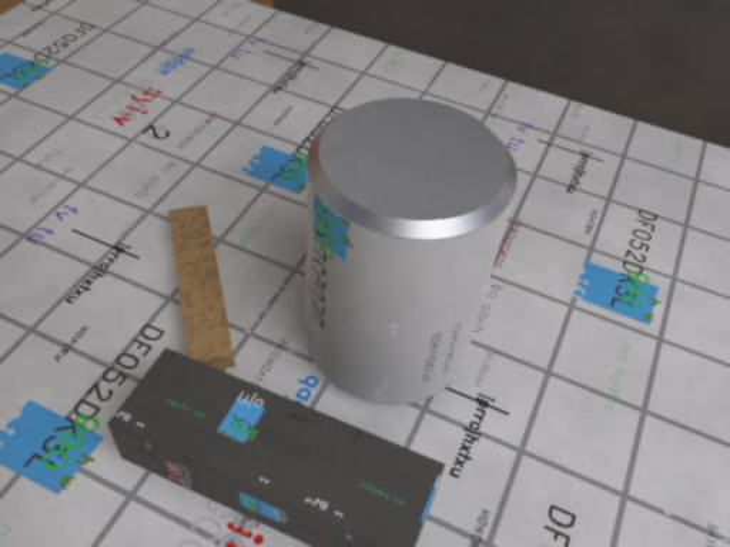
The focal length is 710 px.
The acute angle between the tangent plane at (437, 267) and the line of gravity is 0°.
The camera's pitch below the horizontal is 49°.
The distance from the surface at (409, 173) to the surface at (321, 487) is 11.4cm.
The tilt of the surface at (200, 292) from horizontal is 0°.
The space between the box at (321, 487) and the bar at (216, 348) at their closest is 0.8cm.
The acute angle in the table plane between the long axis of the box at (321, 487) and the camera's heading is 71°.
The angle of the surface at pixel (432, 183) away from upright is 90°.
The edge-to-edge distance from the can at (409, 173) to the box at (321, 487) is 2.5cm.
